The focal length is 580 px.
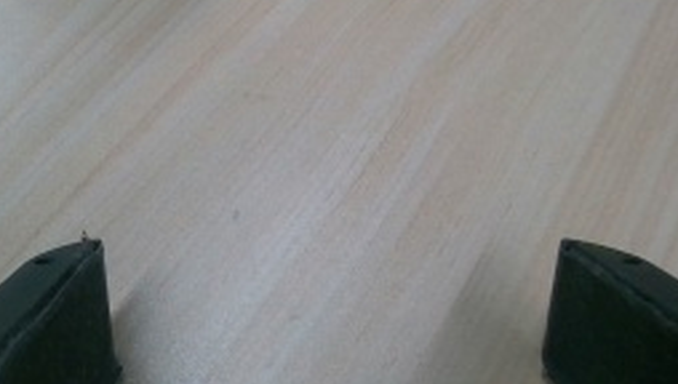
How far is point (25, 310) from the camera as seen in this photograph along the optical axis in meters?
0.066

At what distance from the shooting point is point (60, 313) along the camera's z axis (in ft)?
0.238

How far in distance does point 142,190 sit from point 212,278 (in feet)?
0.093

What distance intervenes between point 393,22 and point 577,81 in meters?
0.051

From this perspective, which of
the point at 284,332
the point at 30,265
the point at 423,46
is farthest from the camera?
the point at 423,46

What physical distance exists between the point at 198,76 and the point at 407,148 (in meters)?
0.057

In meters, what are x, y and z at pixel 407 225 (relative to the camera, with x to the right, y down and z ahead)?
(0.015, 0.008, 0.133)

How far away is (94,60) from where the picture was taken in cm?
15.0

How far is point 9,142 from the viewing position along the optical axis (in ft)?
0.436

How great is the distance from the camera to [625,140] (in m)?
0.152

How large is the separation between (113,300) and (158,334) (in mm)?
16

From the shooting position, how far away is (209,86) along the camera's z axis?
0.149 meters

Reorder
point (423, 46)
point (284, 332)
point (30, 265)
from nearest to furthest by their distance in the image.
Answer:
point (30, 265), point (284, 332), point (423, 46)

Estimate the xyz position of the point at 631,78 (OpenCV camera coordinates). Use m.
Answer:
(0.077, -0.030, 0.165)

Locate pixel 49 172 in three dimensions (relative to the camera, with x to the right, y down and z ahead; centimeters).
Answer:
(-6.8, -0.5, 13.0)

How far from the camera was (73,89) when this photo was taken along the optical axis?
144 millimetres

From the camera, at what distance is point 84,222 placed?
0.406ft

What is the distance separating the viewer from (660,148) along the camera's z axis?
0.152 metres

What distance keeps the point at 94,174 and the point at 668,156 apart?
0.138 m

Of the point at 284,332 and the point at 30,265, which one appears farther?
the point at 284,332

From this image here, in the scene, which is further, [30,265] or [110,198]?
[110,198]

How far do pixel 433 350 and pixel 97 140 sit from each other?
3.61 inches

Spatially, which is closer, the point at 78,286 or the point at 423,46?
the point at 78,286
